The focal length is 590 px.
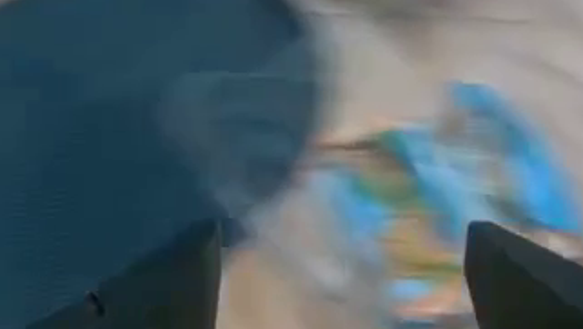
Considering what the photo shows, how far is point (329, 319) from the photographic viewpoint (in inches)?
12.03

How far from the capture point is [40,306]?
335mm

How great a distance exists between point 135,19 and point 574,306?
0.473 metres

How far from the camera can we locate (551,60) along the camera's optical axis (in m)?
0.394

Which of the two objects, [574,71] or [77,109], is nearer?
[574,71]

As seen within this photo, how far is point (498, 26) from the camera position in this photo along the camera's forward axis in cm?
42.3

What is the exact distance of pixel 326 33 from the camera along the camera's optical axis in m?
0.442

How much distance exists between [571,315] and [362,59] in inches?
14.20

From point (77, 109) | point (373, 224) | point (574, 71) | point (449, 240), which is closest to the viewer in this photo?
point (449, 240)

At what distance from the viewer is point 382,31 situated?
17.17 inches

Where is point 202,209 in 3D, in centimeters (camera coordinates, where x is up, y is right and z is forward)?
(-2.7, -5.4, 35.8)

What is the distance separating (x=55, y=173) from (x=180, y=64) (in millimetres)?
122

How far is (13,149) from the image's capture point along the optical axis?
41.6 cm

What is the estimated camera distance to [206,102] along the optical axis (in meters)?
0.414

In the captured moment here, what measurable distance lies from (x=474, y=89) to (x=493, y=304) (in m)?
0.272

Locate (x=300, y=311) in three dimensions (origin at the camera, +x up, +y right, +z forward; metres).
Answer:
(-0.077, 0.005, 0.310)

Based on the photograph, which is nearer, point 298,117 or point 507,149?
point 507,149

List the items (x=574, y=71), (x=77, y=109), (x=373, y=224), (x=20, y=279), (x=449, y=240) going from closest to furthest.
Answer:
(x=449, y=240), (x=373, y=224), (x=20, y=279), (x=574, y=71), (x=77, y=109)

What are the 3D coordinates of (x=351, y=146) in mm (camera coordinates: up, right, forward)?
(11, 36, 355)

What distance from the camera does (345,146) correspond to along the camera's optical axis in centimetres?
36.1

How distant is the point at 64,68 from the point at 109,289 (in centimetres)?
43.2

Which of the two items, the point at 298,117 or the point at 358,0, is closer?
the point at 298,117

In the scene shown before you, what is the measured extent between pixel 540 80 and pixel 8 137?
0.374 metres
